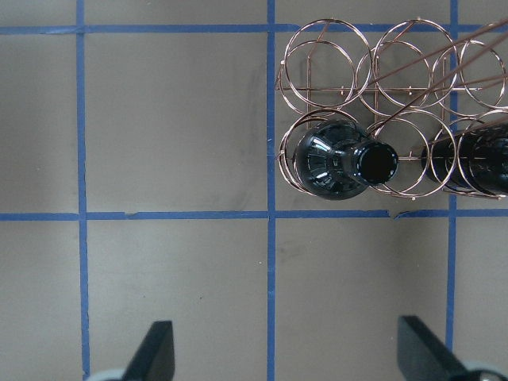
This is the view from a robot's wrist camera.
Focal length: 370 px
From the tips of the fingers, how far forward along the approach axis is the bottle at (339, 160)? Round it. 12 cm
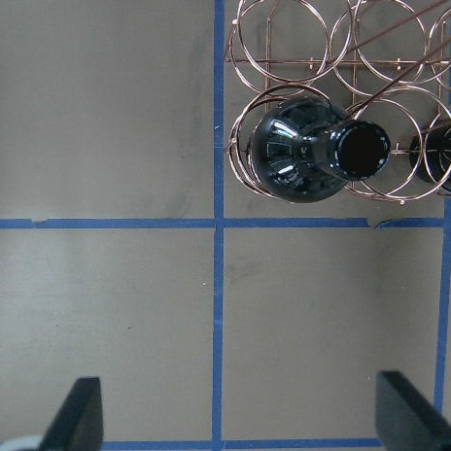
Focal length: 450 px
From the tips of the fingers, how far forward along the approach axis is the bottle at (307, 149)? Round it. 11 cm
